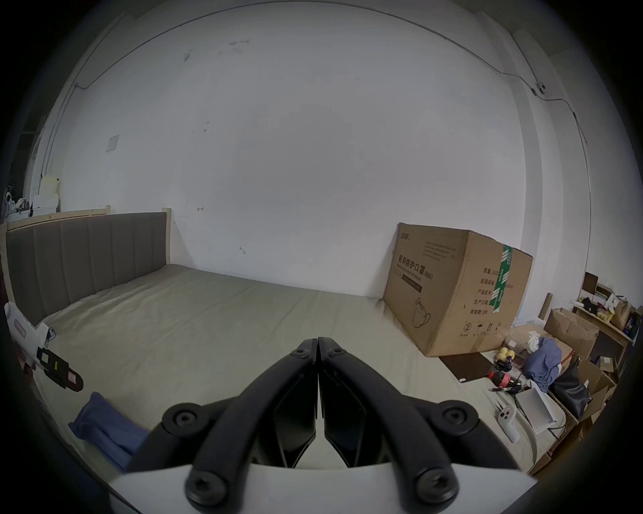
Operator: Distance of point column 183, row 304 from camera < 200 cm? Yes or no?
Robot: Yes.
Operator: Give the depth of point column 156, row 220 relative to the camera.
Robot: 89.2 cm.
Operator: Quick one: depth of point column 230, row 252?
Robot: 111.0 cm.
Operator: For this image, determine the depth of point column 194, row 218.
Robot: 105.4 cm.
